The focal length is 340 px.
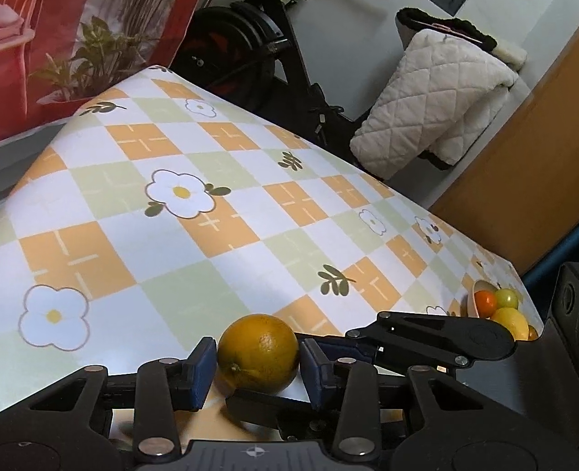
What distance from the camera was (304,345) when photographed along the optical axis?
5.62 inches

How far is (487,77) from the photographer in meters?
0.730

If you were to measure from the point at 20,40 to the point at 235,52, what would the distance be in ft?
2.506

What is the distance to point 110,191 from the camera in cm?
21.5

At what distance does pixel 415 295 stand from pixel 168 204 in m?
0.258

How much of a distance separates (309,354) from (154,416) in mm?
79

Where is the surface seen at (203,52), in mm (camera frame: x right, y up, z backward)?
(-298, 681, -1102)

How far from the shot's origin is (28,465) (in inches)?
1.52

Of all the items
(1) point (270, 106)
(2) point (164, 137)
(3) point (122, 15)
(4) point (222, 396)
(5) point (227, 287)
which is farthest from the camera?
(1) point (270, 106)

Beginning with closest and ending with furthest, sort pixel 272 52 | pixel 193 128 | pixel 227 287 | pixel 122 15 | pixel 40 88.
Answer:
pixel 227 287 < pixel 193 128 < pixel 40 88 < pixel 122 15 < pixel 272 52

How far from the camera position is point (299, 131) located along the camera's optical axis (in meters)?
1.141

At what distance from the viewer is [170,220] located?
22.8cm

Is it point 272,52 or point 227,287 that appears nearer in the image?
point 227,287

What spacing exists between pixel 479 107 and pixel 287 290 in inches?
34.45

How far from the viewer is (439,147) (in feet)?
2.908

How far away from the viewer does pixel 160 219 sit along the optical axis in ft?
0.732

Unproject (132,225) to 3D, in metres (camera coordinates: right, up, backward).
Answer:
(-0.101, 0.008, -0.206)

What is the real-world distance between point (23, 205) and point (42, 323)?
0.280 ft

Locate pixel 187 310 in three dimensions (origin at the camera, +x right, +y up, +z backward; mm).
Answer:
(-58, -43, -186)

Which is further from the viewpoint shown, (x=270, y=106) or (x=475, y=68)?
(x=270, y=106)

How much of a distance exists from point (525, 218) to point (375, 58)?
2.780 feet

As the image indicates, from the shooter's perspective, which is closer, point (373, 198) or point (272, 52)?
point (373, 198)

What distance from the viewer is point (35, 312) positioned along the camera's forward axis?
132mm
